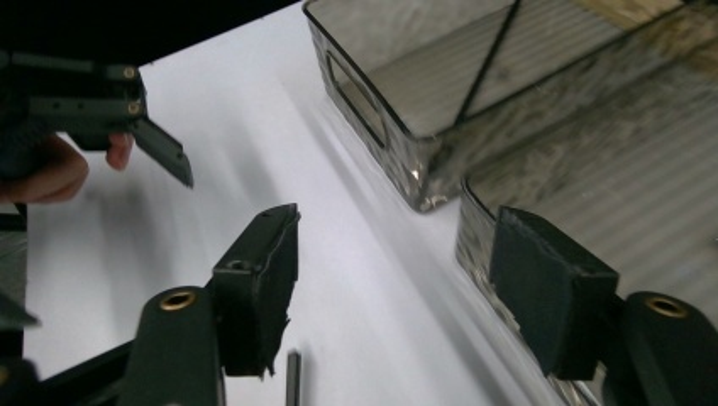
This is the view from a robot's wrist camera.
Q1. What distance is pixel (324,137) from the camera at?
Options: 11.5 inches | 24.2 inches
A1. 11.5 inches

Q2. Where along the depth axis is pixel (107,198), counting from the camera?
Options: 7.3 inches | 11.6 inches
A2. 11.6 inches

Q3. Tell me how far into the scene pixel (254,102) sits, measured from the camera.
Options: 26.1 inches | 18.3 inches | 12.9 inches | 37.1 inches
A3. 12.9 inches

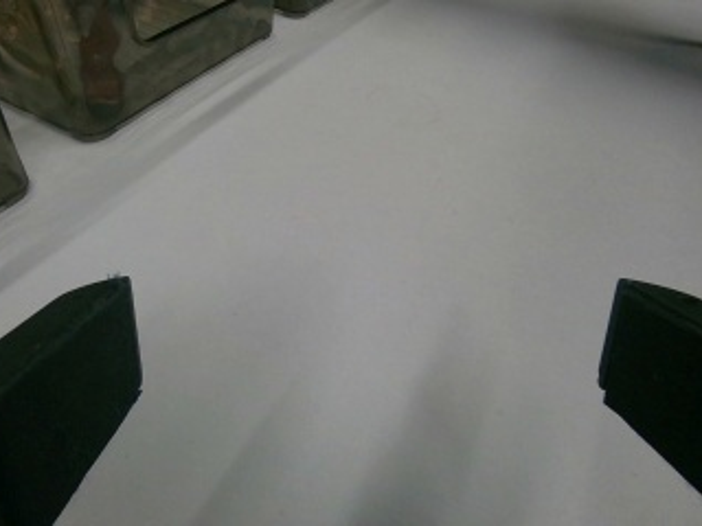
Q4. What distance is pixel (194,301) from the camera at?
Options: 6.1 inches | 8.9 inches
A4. 6.1 inches

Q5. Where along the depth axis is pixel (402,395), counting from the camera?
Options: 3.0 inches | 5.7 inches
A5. 5.7 inches

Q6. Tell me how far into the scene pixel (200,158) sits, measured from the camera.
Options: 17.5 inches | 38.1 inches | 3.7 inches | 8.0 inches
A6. 8.0 inches

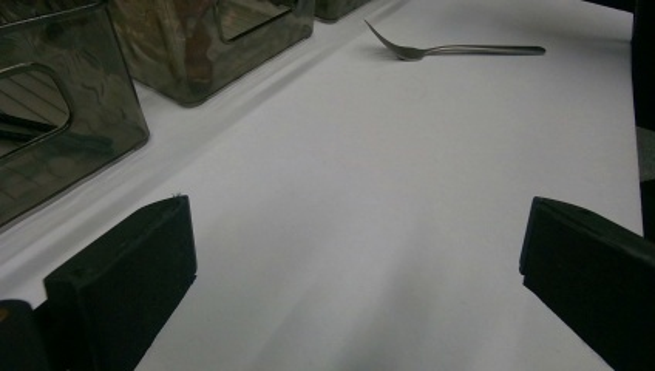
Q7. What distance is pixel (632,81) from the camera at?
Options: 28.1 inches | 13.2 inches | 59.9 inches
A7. 13.2 inches

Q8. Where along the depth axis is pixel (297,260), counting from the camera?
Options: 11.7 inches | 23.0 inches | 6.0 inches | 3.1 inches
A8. 6.0 inches

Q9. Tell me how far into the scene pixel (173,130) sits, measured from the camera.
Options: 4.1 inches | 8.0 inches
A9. 8.0 inches

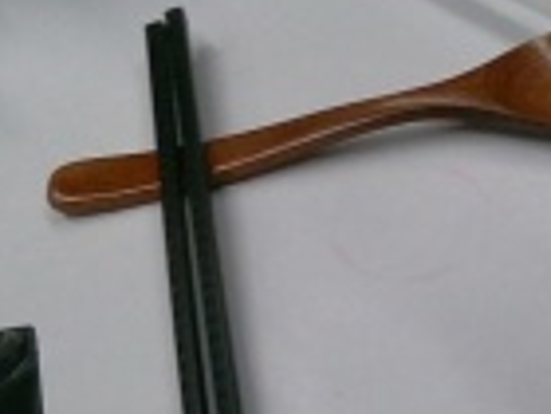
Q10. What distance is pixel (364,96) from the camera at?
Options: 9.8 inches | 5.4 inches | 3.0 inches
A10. 9.8 inches

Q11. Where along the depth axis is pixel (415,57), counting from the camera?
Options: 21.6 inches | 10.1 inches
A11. 10.1 inches

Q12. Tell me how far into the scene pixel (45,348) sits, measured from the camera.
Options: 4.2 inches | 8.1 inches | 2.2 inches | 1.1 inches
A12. 8.1 inches

